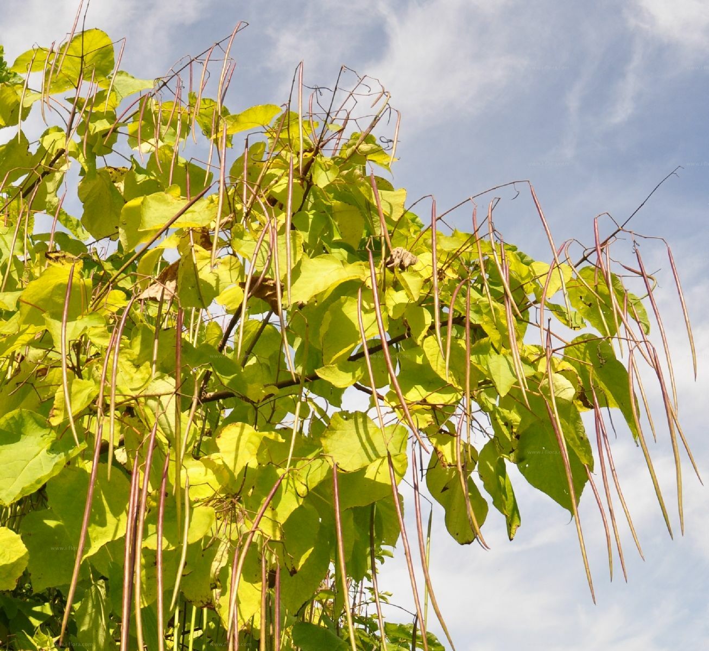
Lengthwise, the long seed pod at (88, 491) comes in at around 0.36 m.
